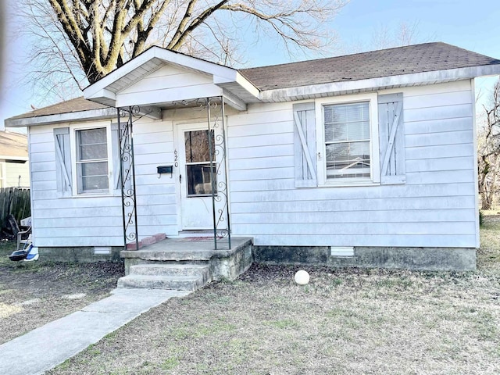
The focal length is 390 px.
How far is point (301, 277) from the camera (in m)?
5.051
